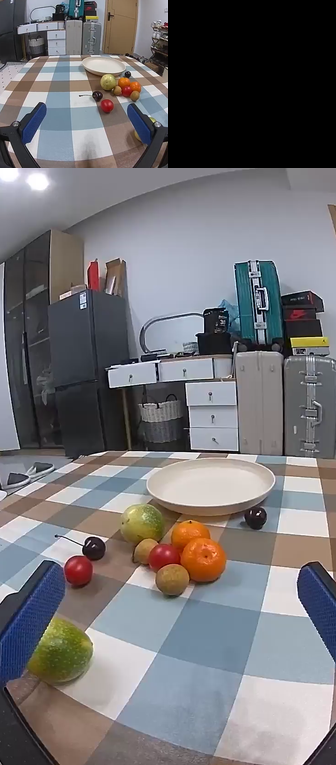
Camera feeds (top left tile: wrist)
Operator: Between the green guava near <108, 82> and the dark cherry near <97, 96>, what's the distance?
Robot: roughly 0.054 metres
Operator: Between the checked tablecloth near <64, 118> and the red tomato near <106, 105>, what's the distance?
Robot: roughly 0.099 metres
Operator: Please work out how wide the green guava near <108, 82> is.
Robot: roughly 0.048 metres
